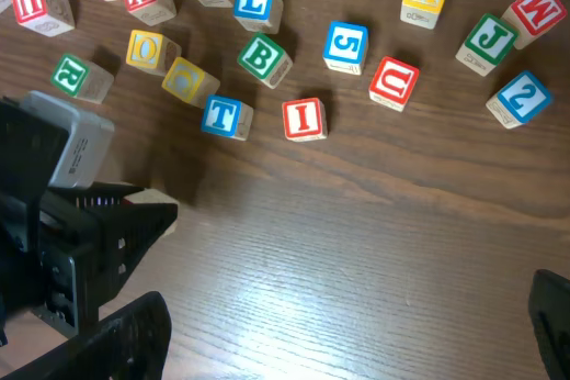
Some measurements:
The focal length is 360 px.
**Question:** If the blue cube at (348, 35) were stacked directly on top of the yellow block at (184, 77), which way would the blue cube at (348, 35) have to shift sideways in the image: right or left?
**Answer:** left

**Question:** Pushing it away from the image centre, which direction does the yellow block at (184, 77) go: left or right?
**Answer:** left

